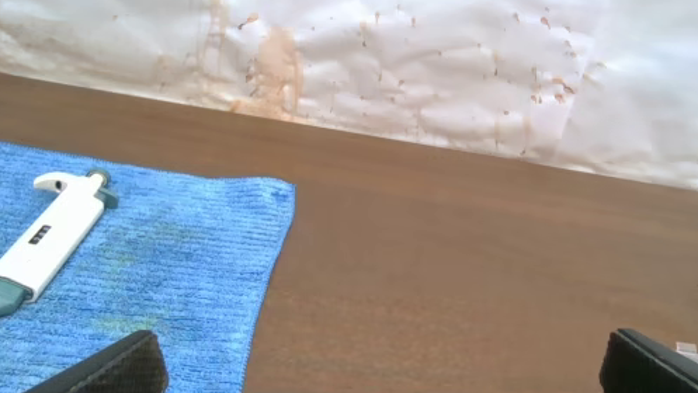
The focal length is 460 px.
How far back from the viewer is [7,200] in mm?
392

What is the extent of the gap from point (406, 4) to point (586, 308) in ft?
1.309

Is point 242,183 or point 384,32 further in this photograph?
point 384,32

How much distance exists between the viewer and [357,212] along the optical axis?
458mm

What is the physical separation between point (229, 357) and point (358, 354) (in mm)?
84

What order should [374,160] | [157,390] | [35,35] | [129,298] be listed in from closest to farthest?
[157,390]
[129,298]
[374,160]
[35,35]

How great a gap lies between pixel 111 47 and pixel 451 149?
472 millimetres

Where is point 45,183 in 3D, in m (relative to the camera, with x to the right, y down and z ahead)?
(-0.257, -0.012, 0.398)

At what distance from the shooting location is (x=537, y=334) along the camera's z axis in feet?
1.135

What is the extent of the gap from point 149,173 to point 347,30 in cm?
29.6

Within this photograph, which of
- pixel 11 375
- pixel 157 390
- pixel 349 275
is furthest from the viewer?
pixel 349 275

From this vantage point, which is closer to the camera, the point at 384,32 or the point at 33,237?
the point at 33,237

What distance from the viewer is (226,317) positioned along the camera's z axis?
0.318m

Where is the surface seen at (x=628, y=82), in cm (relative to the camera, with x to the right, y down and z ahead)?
(37.0, -15.1, 57.8)

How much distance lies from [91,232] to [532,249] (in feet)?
1.299

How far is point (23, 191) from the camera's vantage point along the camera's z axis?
0.404m

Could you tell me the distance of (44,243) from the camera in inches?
12.80

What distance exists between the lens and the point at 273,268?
368mm

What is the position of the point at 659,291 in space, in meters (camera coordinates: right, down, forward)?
(0.294, 0.090, 0.415)

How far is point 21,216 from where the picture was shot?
1.236 feet

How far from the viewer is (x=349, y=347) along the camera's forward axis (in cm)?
31.3

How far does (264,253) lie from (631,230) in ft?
1.358

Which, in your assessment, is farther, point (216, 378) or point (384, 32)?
point (384, 32)
